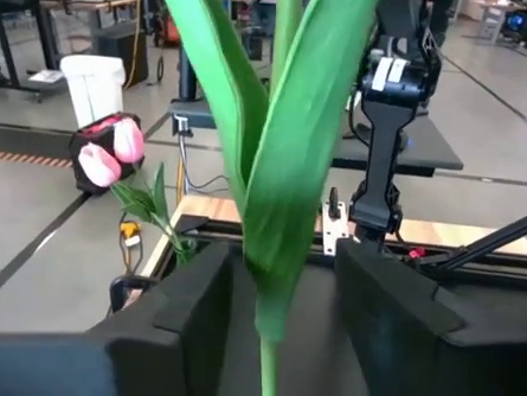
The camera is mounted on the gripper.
Would a rule saying the gripper must be to the right of the pink tulip seen at (101, 168), in the camera's view, be satisfied?
yes

Suppose the pink tulip seen at (101, 168) gets carried past the leaf seen at (286, 186) to its far side. Would it go right or left across the image?
right

Using a camera frame where z increases straight out from the lens, is the z value of the pink tulip seen at (101, 168) larger than that of the leaf seen at (286, 186)?
yes

